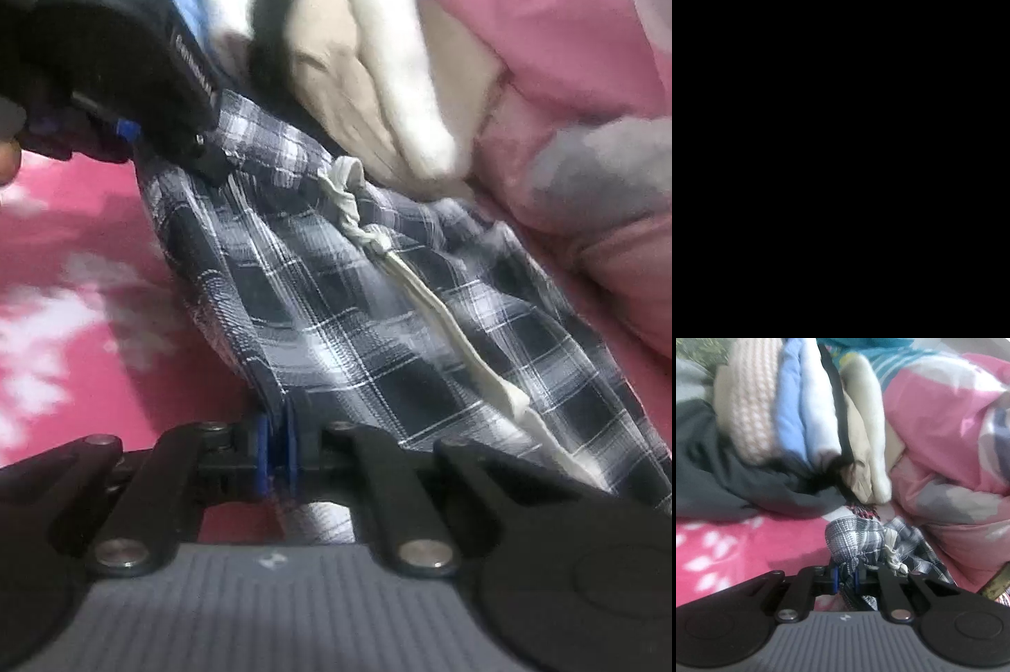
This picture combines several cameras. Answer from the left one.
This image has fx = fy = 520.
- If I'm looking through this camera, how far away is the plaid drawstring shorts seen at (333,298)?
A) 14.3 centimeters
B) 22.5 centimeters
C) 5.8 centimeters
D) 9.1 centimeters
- B
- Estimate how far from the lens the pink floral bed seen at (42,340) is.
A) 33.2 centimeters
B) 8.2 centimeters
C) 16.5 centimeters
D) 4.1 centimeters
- C
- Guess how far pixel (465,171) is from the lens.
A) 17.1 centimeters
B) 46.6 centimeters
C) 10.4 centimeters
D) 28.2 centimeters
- B
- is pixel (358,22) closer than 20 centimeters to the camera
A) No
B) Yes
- A
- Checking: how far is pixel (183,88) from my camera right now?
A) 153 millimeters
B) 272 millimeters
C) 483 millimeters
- A
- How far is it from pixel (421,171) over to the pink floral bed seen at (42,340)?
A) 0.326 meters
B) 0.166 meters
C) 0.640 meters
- A
